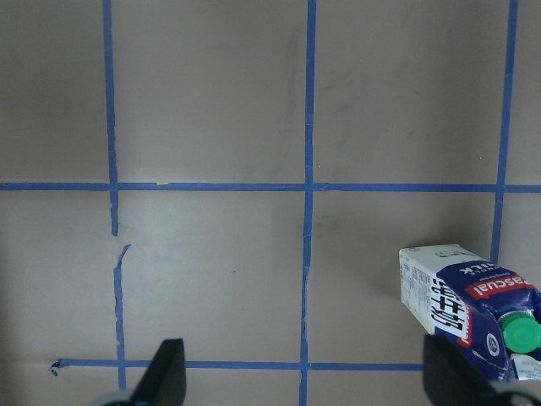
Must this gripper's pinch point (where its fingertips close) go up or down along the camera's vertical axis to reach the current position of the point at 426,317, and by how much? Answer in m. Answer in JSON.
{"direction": "down", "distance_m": 0.066}

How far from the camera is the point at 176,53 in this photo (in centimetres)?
46.5

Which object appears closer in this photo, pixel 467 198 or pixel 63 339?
pixel 467 198

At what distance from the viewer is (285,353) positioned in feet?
1.698

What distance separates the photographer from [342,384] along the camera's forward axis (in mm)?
522

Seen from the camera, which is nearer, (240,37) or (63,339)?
(240,37)

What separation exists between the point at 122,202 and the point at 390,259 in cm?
34.7

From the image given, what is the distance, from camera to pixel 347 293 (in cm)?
50.5

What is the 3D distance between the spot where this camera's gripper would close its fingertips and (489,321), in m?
0.234

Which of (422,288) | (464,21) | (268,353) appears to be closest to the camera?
(422,288)

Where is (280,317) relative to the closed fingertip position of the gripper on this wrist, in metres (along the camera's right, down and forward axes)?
(-0.005, 0.093, 0.351)

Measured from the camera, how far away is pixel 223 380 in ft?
1.718

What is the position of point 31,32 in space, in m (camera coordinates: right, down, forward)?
(-0.291, -0.201, 0.463)

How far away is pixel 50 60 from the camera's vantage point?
1.535 feet

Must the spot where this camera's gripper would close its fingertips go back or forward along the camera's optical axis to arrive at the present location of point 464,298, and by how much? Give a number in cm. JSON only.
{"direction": "forward", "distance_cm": 18.0}

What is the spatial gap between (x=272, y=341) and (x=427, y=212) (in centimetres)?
26.0

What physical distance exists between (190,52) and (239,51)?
5.8 cm

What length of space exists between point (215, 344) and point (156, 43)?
15.20 inches

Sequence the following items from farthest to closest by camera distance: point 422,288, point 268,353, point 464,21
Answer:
point 268,353, point 464,21, point 422,288

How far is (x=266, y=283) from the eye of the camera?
505mm

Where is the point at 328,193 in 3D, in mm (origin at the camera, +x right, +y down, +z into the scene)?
(66, -9, 487)

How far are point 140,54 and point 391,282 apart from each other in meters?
0.419

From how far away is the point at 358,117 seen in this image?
474 mm

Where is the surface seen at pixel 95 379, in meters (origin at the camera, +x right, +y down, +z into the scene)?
(-0.243, 0.242, 0.526)

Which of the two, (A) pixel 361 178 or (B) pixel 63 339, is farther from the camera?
(B) pixel 63 339

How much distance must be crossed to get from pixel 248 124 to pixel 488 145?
29.4 cm

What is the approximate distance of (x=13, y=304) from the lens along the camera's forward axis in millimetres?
513
